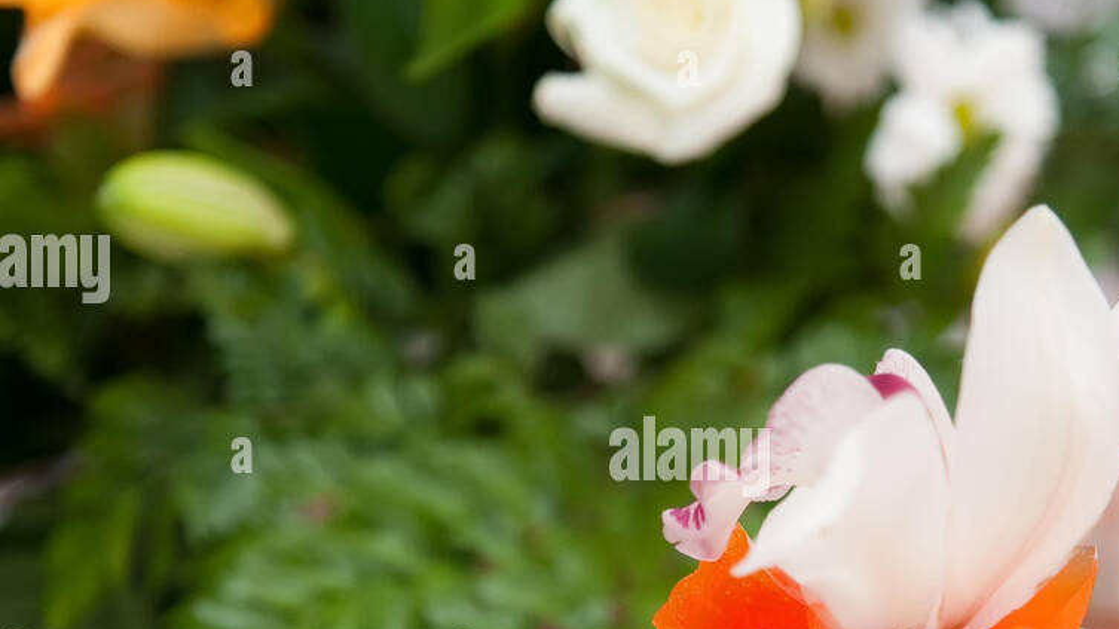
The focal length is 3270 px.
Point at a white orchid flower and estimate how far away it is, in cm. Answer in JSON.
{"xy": [892, 509], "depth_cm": 51.5}
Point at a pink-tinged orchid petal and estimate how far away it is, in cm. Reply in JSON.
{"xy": [1033, 420], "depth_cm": 53.1}
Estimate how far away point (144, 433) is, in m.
0.914
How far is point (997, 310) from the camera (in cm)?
53.3
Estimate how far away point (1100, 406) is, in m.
0.533
